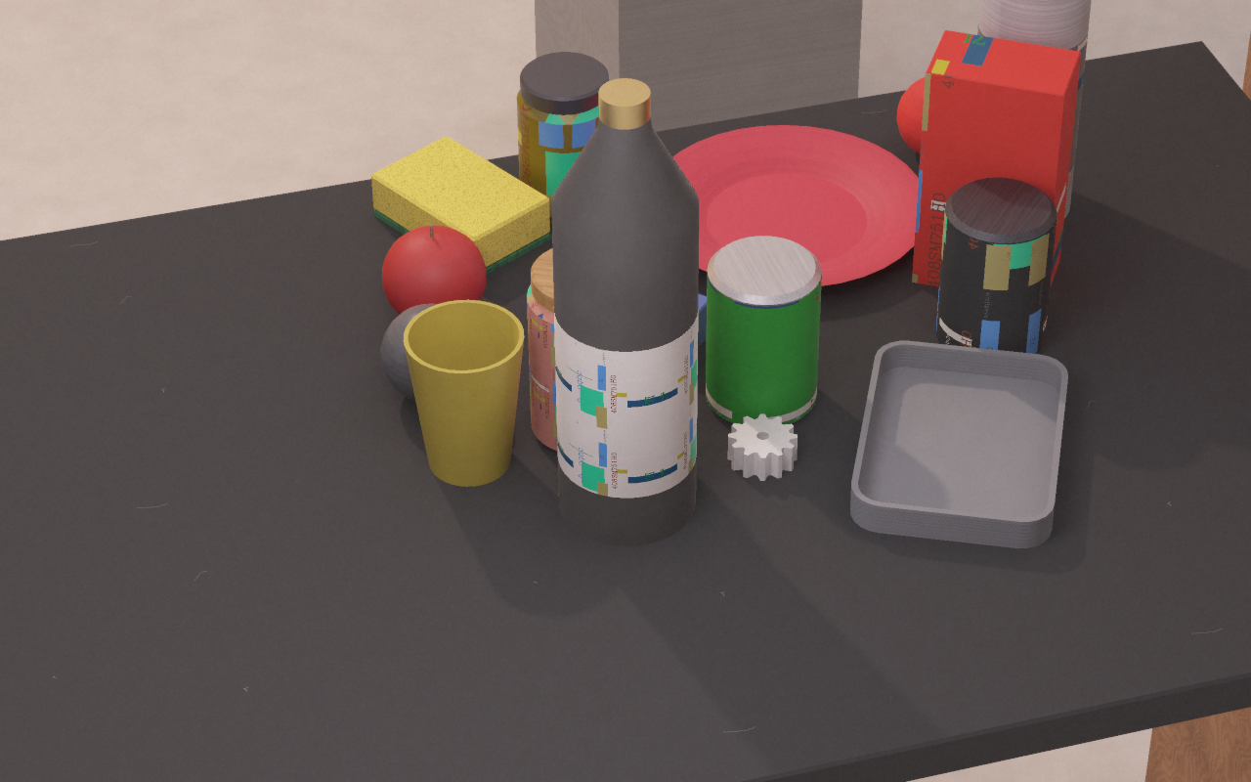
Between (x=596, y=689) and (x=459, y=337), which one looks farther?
(x=459, y=337)

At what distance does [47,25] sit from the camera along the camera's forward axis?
4049 millimetres

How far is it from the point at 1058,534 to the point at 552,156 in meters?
0.474

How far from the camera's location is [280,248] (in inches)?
86.52

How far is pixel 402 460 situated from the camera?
2.012 m

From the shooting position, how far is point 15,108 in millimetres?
3896

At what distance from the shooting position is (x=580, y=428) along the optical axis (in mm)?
1899

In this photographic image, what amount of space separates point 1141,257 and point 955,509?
316 millimetres

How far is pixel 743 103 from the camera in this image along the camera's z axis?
3541mm

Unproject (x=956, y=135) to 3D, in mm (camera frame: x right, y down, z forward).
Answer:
(222, -172, 2075)

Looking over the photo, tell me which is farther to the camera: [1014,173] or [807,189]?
[807,189]

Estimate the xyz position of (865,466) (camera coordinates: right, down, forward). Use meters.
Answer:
(0.156, 0.049, 2.000)

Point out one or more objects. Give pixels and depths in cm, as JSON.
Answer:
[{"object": "can", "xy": [996, 266], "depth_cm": 202.9}, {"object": "jar", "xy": [556, 115], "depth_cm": 216.5}]

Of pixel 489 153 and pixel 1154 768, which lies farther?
pixel 489 153

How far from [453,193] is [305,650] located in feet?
1.440

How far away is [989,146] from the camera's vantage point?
2.072 metres

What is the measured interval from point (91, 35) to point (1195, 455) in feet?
7.671

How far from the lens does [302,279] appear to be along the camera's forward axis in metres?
2.169
